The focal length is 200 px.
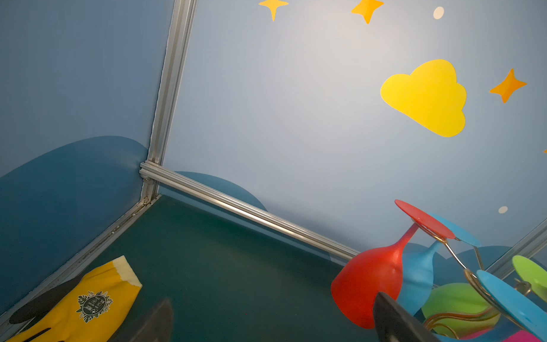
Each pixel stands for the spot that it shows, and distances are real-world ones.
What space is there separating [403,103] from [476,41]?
6.76 inches

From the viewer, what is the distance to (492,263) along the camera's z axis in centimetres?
69.7

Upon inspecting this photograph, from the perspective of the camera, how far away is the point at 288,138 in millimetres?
549

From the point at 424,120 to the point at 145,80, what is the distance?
0.674 m

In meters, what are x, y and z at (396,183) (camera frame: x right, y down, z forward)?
(0.363, 0.037, 0.595)

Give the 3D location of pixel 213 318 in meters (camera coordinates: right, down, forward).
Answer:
(-0.114, 0.262, 0.358)

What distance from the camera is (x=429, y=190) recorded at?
23.66 inches

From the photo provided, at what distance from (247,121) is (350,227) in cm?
45.1

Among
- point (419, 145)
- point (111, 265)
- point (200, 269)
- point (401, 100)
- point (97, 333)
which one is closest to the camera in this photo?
point (97, 333)

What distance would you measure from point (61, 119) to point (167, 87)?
0.238 m

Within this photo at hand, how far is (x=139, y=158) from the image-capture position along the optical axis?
0.509 m

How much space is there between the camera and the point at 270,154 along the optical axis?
564 mm

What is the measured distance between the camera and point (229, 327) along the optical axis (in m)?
0.357

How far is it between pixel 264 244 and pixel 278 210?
10.7 centimetres

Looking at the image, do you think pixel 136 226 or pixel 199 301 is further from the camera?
pixel 136 226

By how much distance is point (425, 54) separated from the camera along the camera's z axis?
1.601 feet

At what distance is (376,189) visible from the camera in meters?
0.602

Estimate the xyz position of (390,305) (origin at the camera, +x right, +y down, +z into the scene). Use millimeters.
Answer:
(47, 50, 77)

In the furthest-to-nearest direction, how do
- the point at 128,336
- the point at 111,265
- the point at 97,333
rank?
the point at 111,265, the point at 97,333, the point at 128,336

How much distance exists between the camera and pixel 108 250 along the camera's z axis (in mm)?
383

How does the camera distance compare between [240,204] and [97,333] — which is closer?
[97,333]

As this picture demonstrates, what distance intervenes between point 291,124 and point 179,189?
0.343 m

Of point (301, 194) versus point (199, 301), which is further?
point (301, 194)
